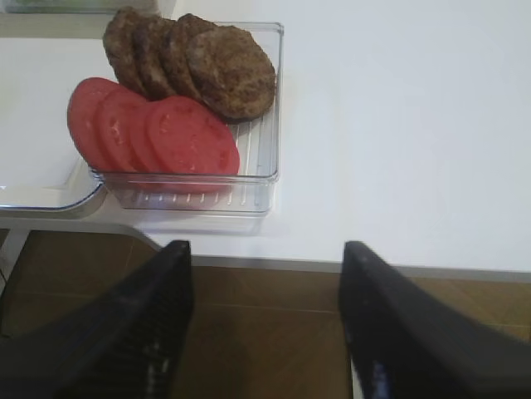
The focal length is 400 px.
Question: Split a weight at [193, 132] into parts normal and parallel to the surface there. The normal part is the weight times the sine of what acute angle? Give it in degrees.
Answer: 51

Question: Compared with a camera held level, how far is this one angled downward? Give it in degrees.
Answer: 55

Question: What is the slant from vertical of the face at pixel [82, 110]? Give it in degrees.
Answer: 59

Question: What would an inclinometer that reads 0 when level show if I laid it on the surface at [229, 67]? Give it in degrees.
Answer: 43

